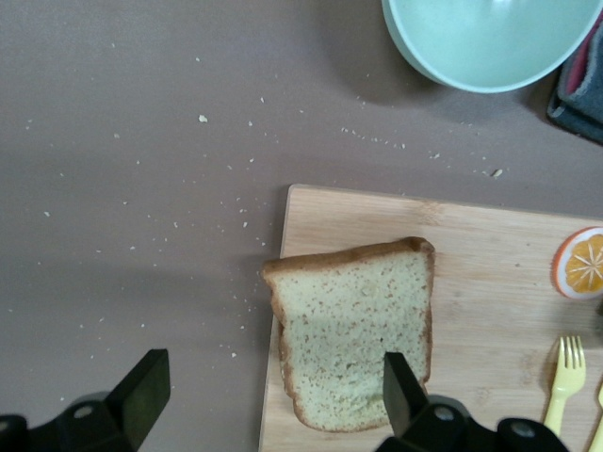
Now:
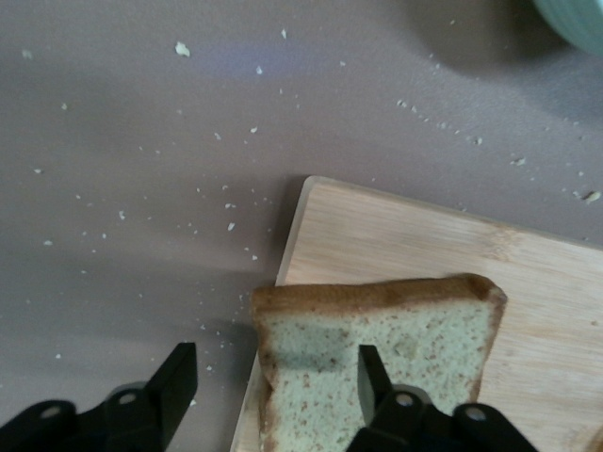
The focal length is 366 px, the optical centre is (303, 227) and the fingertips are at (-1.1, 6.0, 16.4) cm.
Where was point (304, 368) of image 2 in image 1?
[302, 310]
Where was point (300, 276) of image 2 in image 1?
[293, 250]
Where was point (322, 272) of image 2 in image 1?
[307, 246]
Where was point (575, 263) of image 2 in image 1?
[489, 221]
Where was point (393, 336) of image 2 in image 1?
[359, 282]
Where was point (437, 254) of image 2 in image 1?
[385, 226]
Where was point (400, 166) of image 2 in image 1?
[352, 170]
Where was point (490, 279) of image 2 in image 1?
[425, 238]
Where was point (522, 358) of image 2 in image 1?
[468, 297]
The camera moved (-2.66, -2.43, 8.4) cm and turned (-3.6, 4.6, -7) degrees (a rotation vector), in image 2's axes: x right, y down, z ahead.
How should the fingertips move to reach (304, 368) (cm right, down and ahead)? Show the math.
Same point in image 1: (302, 310)
Lens distortion: small
Without the rotation = (302, 310) rotated by (3.6, -4.6, 7) degrees = (264, 284)
Parallax in y = 284 - 368 = -84 px
Pixels from centre = 284 - 227 = 57 px
Depth = (focal length · move down - pixels from centre · move ahead) / parallax = (366 · (-2.43) - 57 · 8.4) / (-84) = (-889.38 - 478.8) / (-84) = -1368.18 / (-84) = 16.3 cm
Right of the camera = (x - centre x) · depth / focal length = (304 - 303) · 16.3 / 366 = 0.0 cm
Down from the camera = (y - centre y) · depth / focal length = (368 - 227) · 16.3 / 366 = 6.3 cm
Offset = (right, down, depth) - fingertips = (0.0, 6.3, 16.3) - (-1.1, 6.0, 16.4) = (1.1, 0.3, -0.1) cm
If I closed now, would that point be between the fingertips? yes
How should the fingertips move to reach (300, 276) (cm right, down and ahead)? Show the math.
Same point in image 1: (293, 250)
Lens distortion: small
Without the rotation = (293, 250) rotated by (3.6, -4.6, 7) degrees = (262, 224)
Parallax in y = 224 - 276 = -52 px
Pixels from centre = 224 - 227 = -3 px
Depth = (focal length · move down - pixels from centre · move ahead) / parallax = (366 · (-2.43) - (-3) · 8.4) / (-52) = (-889.38 - (-25.2)) / (-52) = -864.18 / (-52) = 16.6 cm
Right of the camera = (x - centre x) · depth / focal length = (300 - 303) · 16.6 / 366 = -0.1 cm
Down from the camera = (y - centre y) · depth / focal length = (276 - 227) · 16.6 / 366 = 2.2 cm
Offset = (right, down, depth) - fingertips = (-0.1, 2.2, 16.6) - (-1.1, 6.0, 16.4) = (1.0, -3.8, 0.2) cm
If I closed now, would that point be between the fingertips? no
